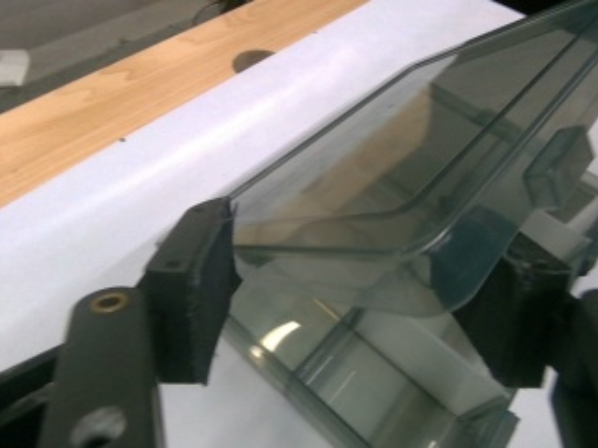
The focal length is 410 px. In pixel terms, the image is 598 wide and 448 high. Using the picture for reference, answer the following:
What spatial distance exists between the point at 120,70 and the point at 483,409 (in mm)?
349

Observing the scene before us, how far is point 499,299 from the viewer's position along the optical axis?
84 mm

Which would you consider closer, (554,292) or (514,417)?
(554,292)

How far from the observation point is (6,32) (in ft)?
4.828

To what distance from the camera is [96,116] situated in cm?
30.2

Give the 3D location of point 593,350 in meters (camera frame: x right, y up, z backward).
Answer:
(0.046, -0.020, -0.064)

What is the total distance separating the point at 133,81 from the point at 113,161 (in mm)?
114

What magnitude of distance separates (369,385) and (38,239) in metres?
0.186

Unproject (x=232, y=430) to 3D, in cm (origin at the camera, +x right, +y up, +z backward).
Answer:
(-2.8, -8.7, -17.0)

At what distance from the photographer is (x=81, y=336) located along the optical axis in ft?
0.210

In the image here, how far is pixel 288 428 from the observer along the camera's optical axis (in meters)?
0.173

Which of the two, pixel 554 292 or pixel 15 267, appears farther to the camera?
pixel 15 267

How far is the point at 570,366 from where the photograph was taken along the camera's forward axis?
7.2 centimetres

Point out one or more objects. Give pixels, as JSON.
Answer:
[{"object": "lid", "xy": [421, 159]}]

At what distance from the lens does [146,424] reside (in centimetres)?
4.7

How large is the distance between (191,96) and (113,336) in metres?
0.296

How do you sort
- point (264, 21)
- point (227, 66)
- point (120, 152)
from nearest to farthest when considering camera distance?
point (120, 152) < point (227, 66) < point (264, 21)

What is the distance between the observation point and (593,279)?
235mm
